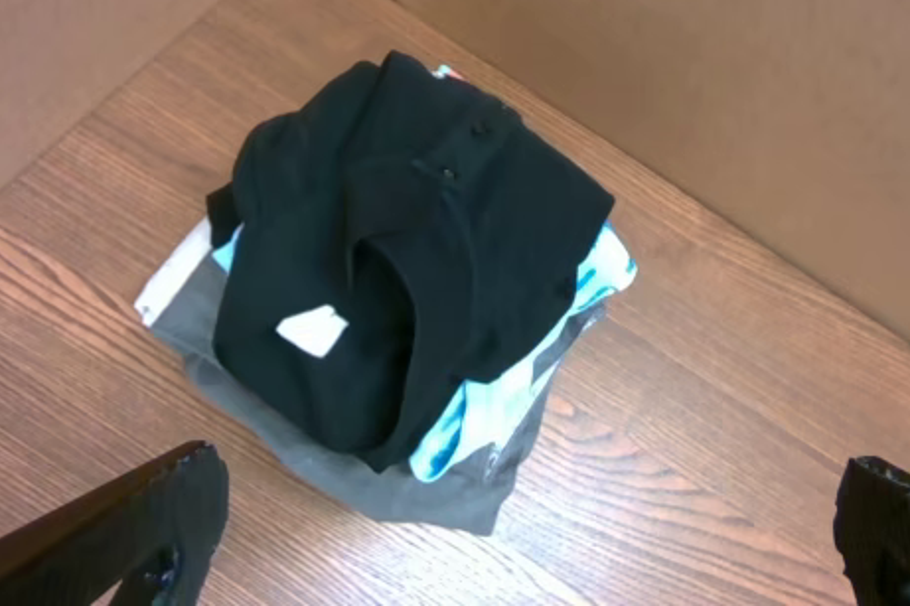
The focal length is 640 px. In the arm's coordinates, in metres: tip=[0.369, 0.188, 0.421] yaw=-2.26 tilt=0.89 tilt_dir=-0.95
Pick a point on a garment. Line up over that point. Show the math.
Garment: pixel (421, 218)
Spot straight below the gripper: (364, 506)
Gap right in the image ≈ 0.006 m
Gap up in the image ≈ 0.142 m
Image right, in the arm's axes = (cos(yaw), sin(yaw)) = (cos(-2.26), sin(-2.26)) = (-0.636, -0.772)
Image up, in the arm's axes = (-sin(yaw), cos(yaw)) = (0.772, -0.636)
Move = gap right × image right + gap up × image up = 0.006 × (-0.636, -0.772) + 0.142 × (0.772, -0.636) = (0.106, -0.095) m
New position = tip + move = (0.369, 0.188) + (0.106, -0.095) = (0.475, 0.093) m
Distance to move = √(0.106² + (-0.095)²) = 0.142 m
Lined up already (within 0.02 m)? 0.142 ≥ 0.02, so no
